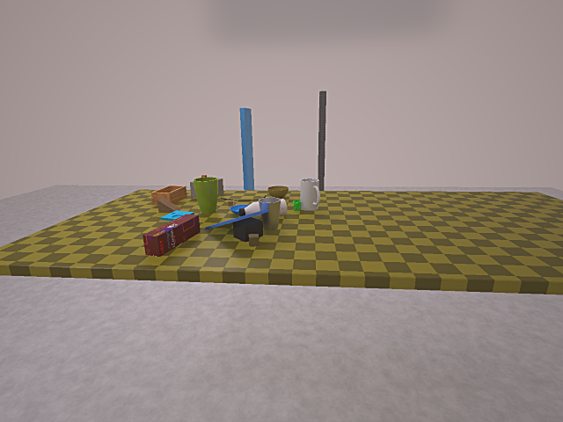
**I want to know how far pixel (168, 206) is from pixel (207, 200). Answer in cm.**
17

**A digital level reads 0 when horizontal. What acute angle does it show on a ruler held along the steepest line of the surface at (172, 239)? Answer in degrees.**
90

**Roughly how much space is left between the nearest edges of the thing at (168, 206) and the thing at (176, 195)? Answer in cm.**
5

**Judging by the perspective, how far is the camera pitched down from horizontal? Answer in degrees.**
17

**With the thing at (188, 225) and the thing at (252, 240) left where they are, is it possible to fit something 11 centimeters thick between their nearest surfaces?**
yes

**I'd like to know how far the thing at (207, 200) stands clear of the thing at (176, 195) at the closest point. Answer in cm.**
16

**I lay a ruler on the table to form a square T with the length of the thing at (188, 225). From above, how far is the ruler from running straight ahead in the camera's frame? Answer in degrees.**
72

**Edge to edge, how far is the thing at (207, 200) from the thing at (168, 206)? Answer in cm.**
9

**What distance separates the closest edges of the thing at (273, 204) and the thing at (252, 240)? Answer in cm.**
9

